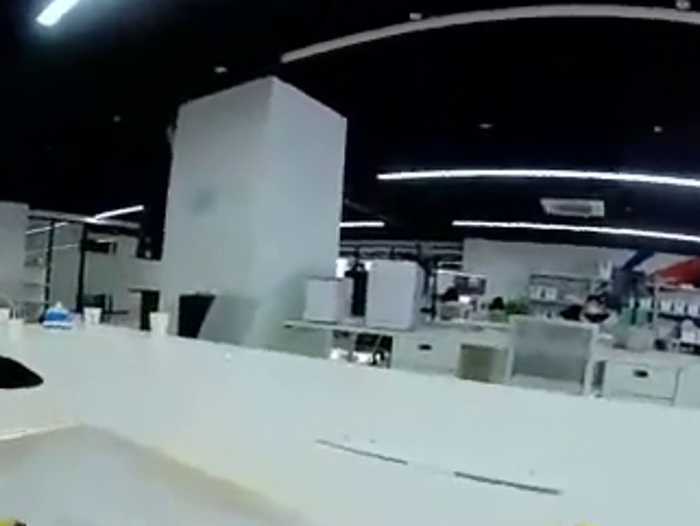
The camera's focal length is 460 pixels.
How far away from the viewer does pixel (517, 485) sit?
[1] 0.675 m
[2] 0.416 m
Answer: [2] 0.416 m
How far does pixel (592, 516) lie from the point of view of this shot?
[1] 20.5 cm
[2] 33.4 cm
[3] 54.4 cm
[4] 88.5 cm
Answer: [2] 33.4 cm
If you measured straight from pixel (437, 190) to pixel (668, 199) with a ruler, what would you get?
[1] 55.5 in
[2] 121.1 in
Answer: [2] 121.1 in
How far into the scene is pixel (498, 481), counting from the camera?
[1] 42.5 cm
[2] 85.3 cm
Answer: [1] 42.5 cm
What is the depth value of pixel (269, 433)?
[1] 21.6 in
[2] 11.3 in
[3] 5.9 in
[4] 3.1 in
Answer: [1] 21.6 in
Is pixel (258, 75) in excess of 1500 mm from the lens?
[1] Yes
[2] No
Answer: [1] Yes
